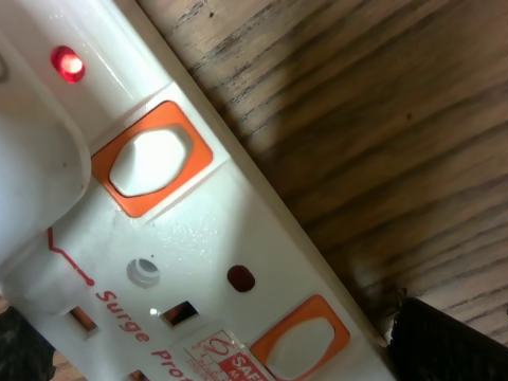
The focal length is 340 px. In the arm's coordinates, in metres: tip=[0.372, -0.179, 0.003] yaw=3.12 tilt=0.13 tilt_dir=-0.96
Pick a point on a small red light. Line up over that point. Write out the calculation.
Small red light: pixel (68, 64)
Spot straight below the gripper: (230, 315)
Gap right in the picture ≈ -0.029 m
Gap up in the picture ≈ 0.065 m
Picture right, in the arm's axes = (cos(yaw), sin(yaw)) = (cos(3.12), sin(3.12)) = (-1.000, 0.022)
Picture up, in the arm's axes = (-sin(yaw), cos(yaw)) = (-0.022, -1.000)
Move = gap right × picture right + gap up × picture up = -0.029 × (-1.000, 0.022) + 0.065 × (-0.022, -1.000) = (0.028, -0.066) m
Target = tip + move = (0.372, -0.179) + (0.028, -0.066) = (0.400, -0.245) m
Distance to move = √(0.028² + (-0.066)²) = 0.072 m
Lined up before moving (within 0.02 m)? 0.072 ≥ 0.02, so no
